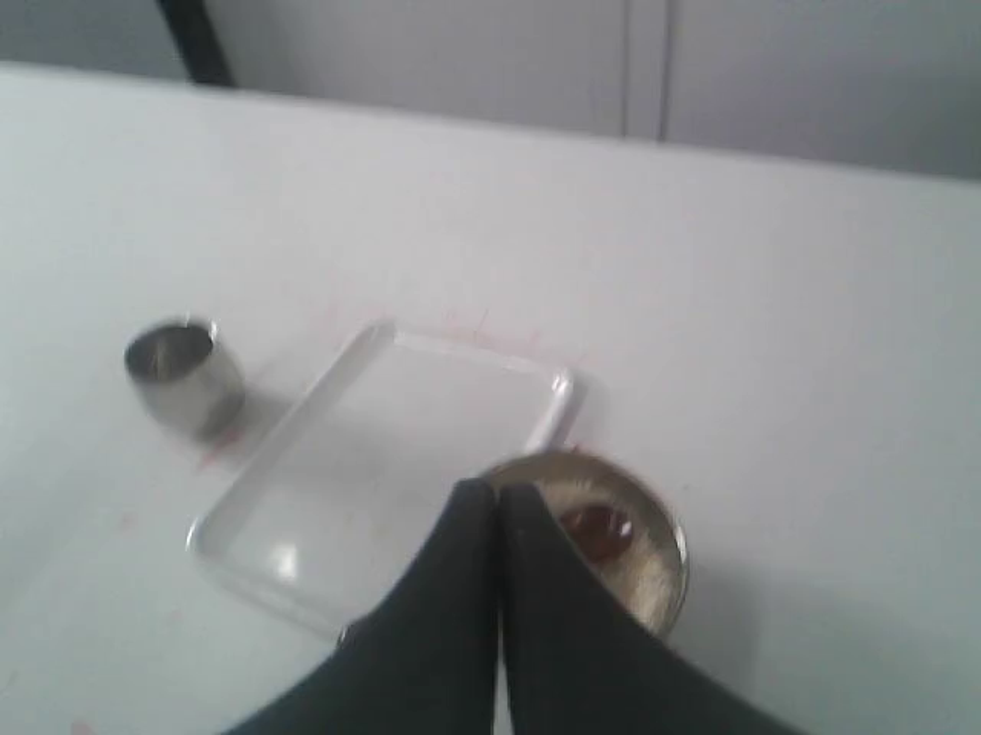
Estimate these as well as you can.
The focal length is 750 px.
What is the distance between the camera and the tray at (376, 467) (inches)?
22.1 in.
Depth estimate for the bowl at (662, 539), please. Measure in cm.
44.4 cm.
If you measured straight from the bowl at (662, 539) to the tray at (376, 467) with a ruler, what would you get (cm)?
22.0 cm.
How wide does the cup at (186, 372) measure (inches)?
3.0 in.
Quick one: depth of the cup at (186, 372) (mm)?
554 mm.
